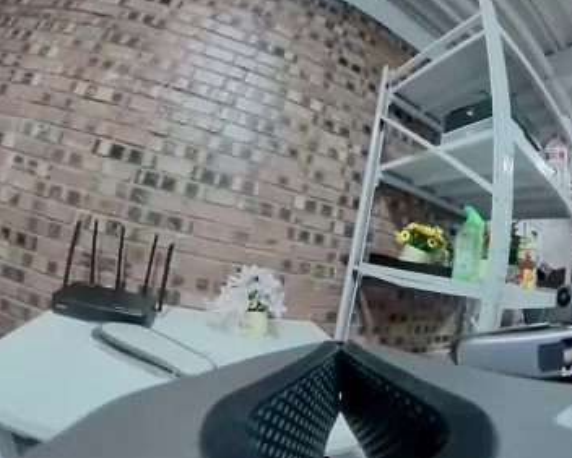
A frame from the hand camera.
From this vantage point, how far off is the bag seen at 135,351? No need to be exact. 410 mm
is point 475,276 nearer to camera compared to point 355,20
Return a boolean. true
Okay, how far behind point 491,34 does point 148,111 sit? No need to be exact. 331 mm
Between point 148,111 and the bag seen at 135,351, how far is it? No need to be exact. 758 mm
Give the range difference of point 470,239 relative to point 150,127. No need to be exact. -206 mm
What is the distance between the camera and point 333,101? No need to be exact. 984 mm
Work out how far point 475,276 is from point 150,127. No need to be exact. 1138 mm
